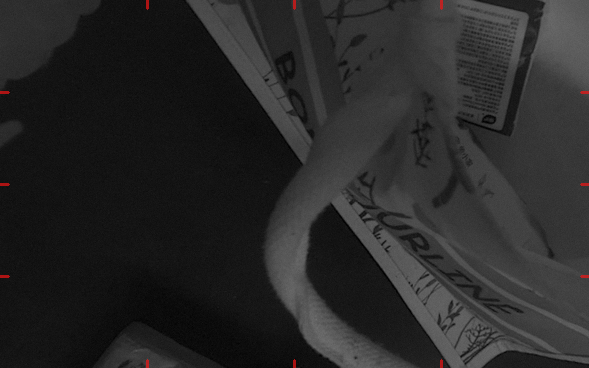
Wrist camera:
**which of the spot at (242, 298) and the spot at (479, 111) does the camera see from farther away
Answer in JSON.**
{"estimate": "spot at (242, 298)"}

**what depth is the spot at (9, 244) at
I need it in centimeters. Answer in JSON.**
{"estimate_cm": 34.7}

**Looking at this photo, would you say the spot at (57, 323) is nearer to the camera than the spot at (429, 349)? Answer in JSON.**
{"estimate": true}

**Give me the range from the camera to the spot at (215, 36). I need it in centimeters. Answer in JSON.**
{"estimate_cm": 37.1}

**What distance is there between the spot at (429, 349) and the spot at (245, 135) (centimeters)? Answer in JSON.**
{"estimate_cm": 21.3}

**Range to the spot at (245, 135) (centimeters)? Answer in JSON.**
{"estimate_cm": 37.7}

